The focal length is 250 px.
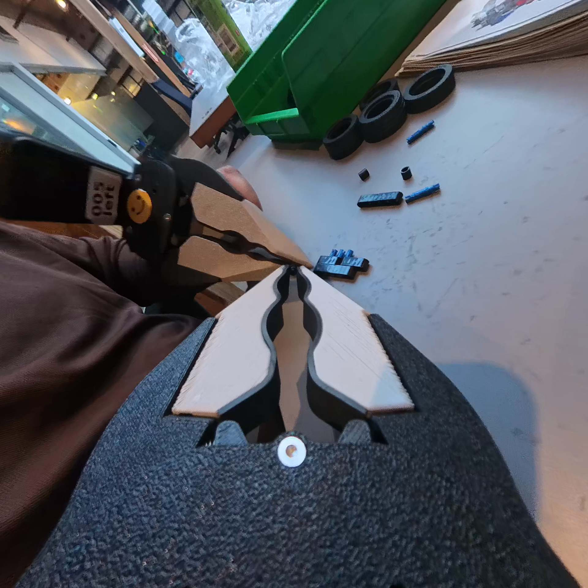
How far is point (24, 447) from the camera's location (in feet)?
0.53

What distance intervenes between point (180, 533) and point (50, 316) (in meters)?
0.29

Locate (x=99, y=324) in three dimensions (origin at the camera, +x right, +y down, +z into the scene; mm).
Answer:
(-206, 32, 261)

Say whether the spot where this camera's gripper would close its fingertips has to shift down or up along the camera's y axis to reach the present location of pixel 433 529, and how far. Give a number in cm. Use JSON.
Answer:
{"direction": "down", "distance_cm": 5.4}

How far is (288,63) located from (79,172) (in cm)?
22.9

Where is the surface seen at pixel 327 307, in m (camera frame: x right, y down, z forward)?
(0.014, 0.006, 0.101)

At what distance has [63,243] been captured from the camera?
0.33 metres

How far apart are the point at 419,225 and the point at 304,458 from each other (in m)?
0.18

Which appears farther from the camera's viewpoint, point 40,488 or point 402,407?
point 40,488

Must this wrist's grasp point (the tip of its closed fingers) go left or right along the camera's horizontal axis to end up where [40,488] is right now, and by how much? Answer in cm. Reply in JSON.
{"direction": "left", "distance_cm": 15.2}

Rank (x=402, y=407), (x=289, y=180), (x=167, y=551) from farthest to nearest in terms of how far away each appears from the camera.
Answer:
(x=289, y=180)
(x=402, y=407)
(x=167, y=551)

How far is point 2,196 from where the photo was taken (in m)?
0.12

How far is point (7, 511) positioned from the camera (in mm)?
139

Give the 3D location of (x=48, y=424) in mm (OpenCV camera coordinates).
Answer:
(-177, 94, 178)

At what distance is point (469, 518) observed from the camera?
0.04 meters

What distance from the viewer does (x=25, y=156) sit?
0.404ft

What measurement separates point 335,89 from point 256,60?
8.00 inches

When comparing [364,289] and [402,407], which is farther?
[364,289]

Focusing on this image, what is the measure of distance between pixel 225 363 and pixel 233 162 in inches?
22.81

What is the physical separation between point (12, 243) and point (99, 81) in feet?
23.62

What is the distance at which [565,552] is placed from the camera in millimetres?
82

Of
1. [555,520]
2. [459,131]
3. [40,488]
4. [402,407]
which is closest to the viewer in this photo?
[402,407]

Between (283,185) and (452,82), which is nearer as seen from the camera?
(452,82)

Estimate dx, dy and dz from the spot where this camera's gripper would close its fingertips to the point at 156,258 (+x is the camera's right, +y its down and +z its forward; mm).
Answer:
(-107, -14, 40)

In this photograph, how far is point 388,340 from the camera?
0.09 metres

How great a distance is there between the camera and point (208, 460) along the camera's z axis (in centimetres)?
5.0

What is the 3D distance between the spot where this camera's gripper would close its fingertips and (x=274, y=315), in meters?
0.06
